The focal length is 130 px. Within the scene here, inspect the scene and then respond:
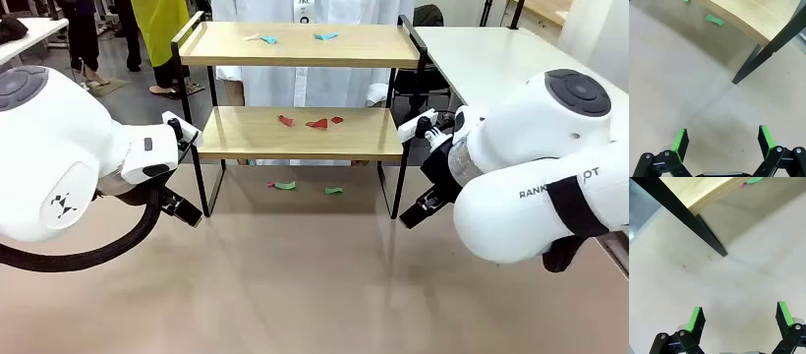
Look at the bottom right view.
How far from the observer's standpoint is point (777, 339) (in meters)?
0.204

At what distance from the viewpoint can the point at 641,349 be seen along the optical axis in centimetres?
28.5

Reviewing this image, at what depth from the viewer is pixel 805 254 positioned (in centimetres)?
21.1

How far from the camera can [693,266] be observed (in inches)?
10.58

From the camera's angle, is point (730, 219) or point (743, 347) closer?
point (743, 347)

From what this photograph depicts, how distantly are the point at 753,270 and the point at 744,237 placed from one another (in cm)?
6.5

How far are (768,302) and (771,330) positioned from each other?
0.183ft

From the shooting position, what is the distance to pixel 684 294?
0.266 metres

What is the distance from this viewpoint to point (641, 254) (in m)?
0.320

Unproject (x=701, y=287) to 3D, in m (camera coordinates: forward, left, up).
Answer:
(0.258, 0.031, -0.042)

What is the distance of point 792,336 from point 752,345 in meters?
0.176

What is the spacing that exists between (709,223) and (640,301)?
256 millimetres

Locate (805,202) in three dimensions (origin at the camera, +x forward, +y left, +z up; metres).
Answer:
(0.222, -0.186, 0.139)

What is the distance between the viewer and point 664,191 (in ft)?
0.231

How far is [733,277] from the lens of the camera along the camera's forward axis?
244 millimetres

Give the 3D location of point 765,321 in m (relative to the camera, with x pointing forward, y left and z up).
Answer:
(0.216, -0.084, -0.102)

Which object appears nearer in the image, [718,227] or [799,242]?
[799,242]

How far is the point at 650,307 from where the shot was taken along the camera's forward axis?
0.945 feet

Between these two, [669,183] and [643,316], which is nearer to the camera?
[669,183]

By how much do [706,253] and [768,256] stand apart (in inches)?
4.71

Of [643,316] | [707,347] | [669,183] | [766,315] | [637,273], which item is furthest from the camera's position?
[637,273]

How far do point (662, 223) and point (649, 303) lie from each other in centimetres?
20.2

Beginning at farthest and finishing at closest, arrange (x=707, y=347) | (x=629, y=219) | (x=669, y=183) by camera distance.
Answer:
1. (x=629, y=219)
2. (x=707, y=347)
3. (x=669, y=183)
